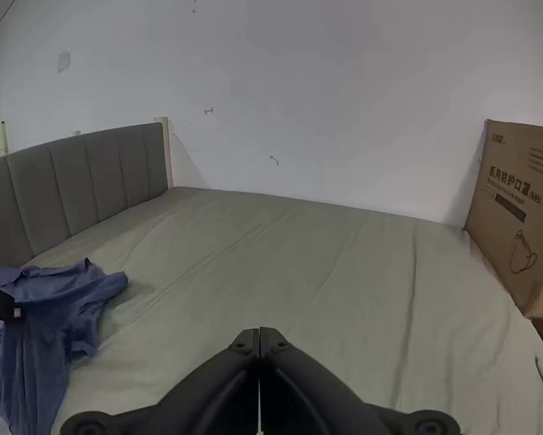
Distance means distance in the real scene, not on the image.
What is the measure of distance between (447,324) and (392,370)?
20.1 centimetres

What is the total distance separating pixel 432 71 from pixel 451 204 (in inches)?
22.64

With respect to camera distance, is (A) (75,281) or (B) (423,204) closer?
(A) (75,281)

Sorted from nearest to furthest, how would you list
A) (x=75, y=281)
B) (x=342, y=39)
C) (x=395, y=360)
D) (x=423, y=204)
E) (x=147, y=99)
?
(x=395, y=360)
(x=75, y=281)
(x=342, y=39)
(x=423, y=204)
(x=147, y=99)

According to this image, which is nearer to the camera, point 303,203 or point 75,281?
point 75,281

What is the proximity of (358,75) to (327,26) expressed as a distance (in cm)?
24.7

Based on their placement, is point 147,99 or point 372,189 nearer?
point 372,189

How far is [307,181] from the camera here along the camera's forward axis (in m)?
1.086

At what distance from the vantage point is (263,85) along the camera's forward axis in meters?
0.975

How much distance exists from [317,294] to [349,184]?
2.142 feet

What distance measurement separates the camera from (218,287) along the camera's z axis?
1.718 ft

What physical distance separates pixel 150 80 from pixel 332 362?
1.464 m

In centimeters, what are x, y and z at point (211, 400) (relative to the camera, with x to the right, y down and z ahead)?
(-1.7, 5.4, 5.8)

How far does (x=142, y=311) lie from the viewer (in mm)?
431

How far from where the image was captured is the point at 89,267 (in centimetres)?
52.4

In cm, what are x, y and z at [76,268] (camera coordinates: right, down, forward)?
(-53.0, 13.4, 51.7)

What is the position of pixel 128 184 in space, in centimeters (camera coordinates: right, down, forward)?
(-63.7, -15.4, 96.4)

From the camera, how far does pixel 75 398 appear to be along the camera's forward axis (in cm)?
22.3

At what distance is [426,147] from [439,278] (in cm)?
57.6

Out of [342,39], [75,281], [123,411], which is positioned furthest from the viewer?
[342,39]

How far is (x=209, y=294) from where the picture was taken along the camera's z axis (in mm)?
498

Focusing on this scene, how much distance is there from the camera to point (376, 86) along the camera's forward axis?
33.25 inches

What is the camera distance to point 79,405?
0.215 metres
